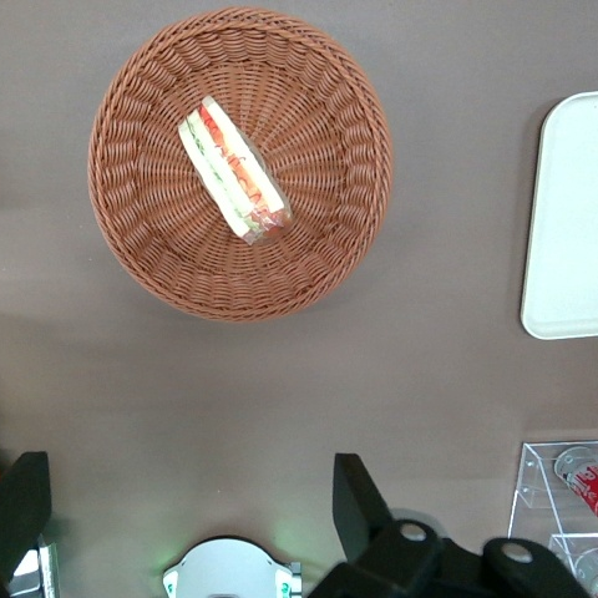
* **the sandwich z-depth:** 42.1 centimeters
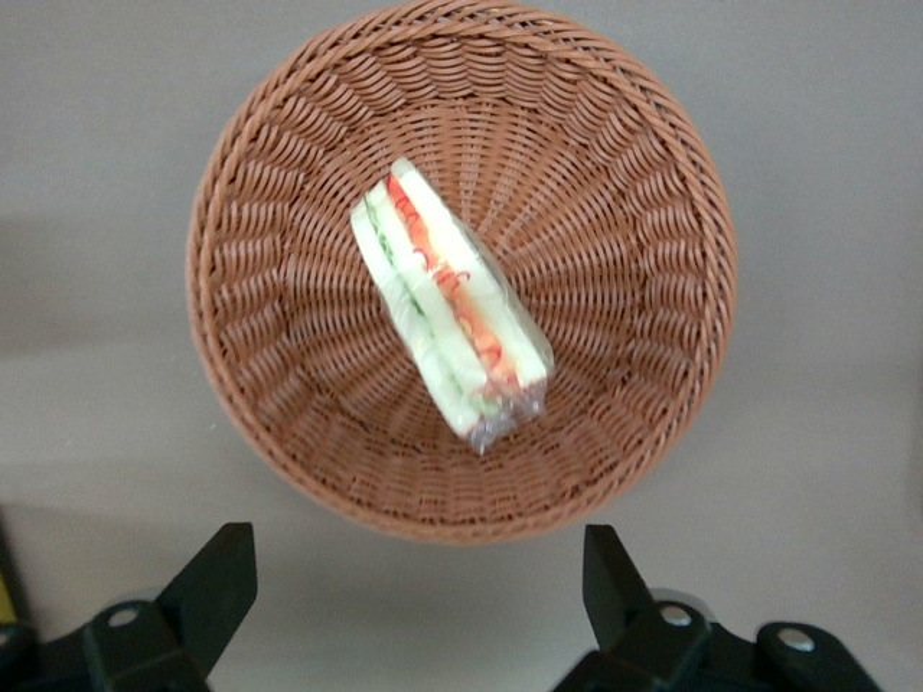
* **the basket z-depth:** 32.3 centimeters
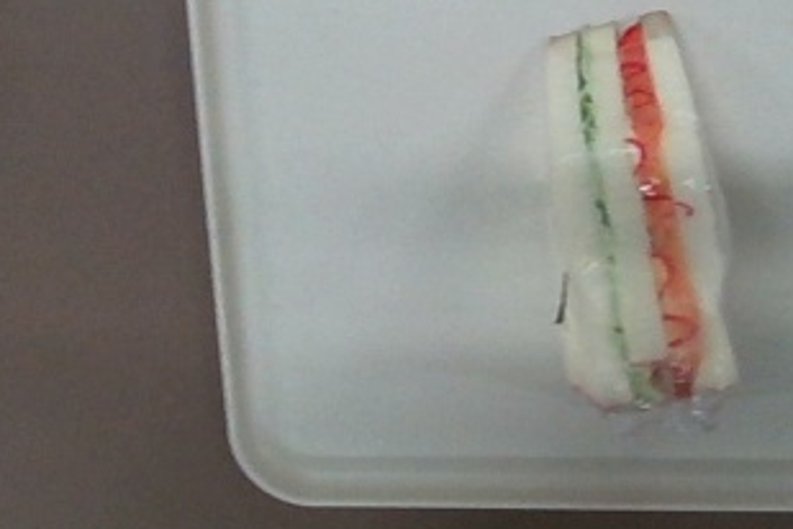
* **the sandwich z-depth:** 32.7 centimeters
